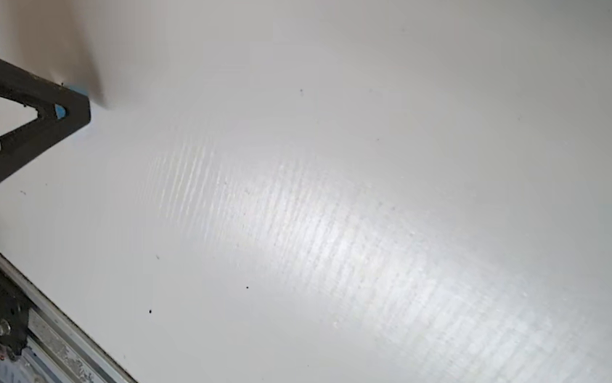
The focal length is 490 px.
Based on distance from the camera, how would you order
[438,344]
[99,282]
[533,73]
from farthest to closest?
[99,282], [438,344], [533,73]

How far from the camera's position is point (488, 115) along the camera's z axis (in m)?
0.198

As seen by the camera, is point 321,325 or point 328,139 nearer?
point 328,139

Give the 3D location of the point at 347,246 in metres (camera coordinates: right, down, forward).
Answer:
(0.016, 0.023, 0.229)

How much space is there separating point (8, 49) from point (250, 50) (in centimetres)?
18.6

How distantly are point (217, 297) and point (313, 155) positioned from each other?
0.095m

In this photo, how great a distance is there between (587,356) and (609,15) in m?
0.108

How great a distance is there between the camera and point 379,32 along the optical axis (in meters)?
0.206

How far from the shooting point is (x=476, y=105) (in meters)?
0.199

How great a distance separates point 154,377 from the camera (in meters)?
0.302

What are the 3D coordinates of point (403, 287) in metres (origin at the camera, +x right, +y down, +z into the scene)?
(0.039, 0.039, 0.223)

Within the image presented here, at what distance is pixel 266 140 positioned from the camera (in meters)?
0.235

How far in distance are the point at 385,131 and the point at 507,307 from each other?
78 mm

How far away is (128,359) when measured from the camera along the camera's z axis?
1.020ft

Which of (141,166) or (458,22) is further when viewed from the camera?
(141,166)

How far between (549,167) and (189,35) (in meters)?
0.160

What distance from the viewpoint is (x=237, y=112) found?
0.238m

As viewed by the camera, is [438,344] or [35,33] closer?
[438,344]

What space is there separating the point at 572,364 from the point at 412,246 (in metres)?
0.067

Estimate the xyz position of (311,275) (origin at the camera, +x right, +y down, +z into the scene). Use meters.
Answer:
(0.000, 0.038, 0.240)

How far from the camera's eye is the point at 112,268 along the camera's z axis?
29.8 centimetres

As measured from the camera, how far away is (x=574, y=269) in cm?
19.7

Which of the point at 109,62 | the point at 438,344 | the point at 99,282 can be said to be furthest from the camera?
the point at 99,282
